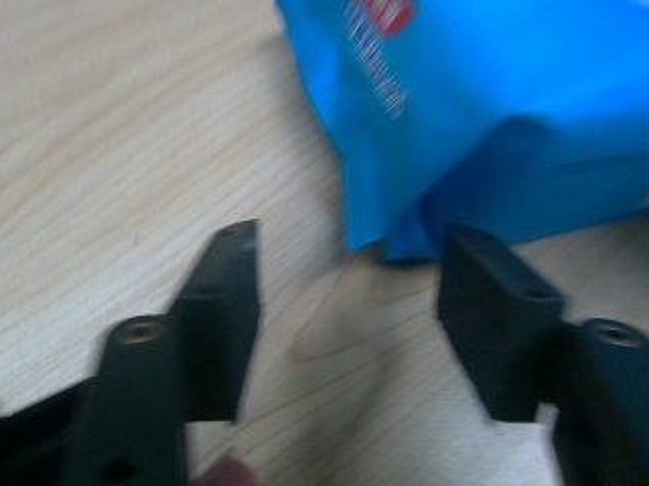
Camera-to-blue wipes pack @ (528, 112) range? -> Roughly 8.3 centimetres
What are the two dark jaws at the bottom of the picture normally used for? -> They are used to grip and pick up objects.
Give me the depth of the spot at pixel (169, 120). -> Roughly 15.8 centimetres
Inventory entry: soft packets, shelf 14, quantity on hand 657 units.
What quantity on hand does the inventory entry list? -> 657 units
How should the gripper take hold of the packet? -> Gently, without tearing it.
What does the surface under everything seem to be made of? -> It seems to be made of wood or a wood-look laminate.
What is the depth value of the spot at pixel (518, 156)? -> Roughly 9.1 centimetres
